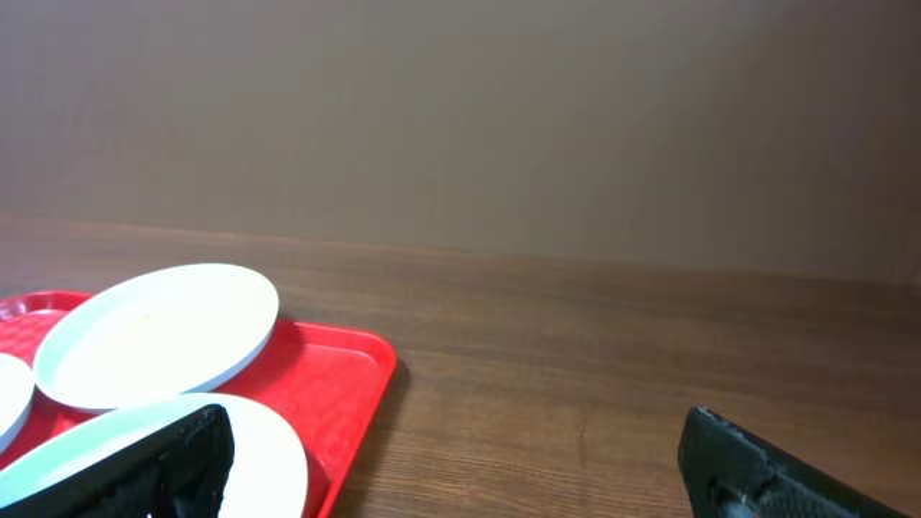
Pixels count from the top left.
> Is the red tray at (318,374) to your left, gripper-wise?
yes
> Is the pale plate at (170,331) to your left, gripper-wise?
yes
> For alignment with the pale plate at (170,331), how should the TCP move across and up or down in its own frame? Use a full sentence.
The alignment correction needed for the pale plate at (170,331) in the tool frame is 10.3in left and 6.5in down.
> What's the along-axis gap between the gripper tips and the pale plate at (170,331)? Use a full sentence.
Moving straight along its axis, the tool tip reaches the level of the pale plate at (170,331) after 11.1in.
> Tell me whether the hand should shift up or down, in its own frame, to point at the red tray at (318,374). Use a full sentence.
In the end effector's frame, the vertical direction toward the red tray at (318,374) is down.
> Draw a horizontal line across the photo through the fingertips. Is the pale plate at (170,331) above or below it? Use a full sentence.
The pale plate at (170,331) appears above the fingertips in the photo.
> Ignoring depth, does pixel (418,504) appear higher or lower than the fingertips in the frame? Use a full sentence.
In the frame, pixel (418,504) appears lower than the fingertips.
